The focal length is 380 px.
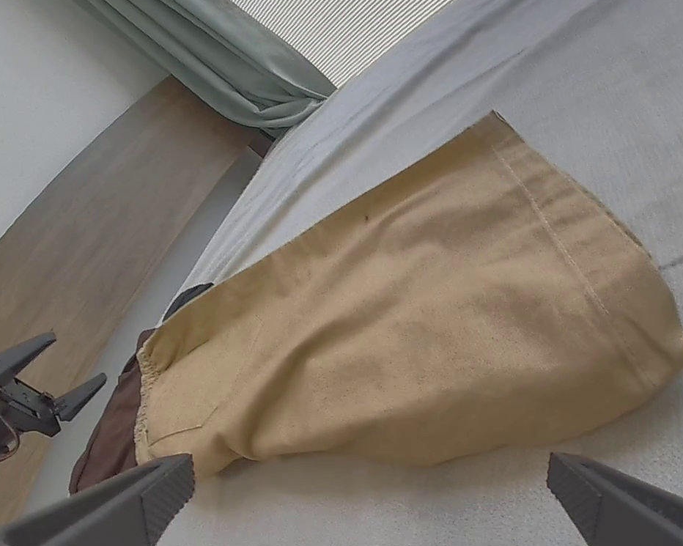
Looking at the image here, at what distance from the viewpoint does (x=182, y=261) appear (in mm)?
1093

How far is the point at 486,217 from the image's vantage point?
7.96 inches

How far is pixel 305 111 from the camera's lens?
1231 millimetres

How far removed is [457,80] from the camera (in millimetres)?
404

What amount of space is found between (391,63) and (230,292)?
0.697 metres

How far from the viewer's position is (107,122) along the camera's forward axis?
108.3 centimetres

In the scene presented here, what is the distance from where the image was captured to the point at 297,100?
1242 mm

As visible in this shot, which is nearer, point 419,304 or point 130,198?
point 419,304

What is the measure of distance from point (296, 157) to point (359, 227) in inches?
25.40

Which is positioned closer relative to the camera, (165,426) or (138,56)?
(165,426)

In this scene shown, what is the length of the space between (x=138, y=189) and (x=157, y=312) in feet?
1.247

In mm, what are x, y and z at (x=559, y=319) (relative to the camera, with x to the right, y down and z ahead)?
(72, 16, 114)

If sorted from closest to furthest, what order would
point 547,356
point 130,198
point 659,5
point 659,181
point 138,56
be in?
1. point 547,356
2. point 659,181
3. point 659,5
4. point 130,198
5. point 138,56

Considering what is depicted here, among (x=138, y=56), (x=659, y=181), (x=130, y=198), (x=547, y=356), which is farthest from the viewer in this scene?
(x=138, y=56)

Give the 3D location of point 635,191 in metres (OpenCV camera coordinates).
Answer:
(0.137, -0.038, 0.145)

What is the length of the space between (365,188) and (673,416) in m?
0.361

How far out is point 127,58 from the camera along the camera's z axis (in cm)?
116.8

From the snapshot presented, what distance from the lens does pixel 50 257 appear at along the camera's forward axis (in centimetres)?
86.8

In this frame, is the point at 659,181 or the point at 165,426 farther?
the point at 165,426

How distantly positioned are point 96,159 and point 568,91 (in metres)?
1.215

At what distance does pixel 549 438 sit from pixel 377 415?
0.232ft

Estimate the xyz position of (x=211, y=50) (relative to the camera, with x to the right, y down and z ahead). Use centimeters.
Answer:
(-44.1, -73.2, 112.0)

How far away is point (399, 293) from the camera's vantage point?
0.211m
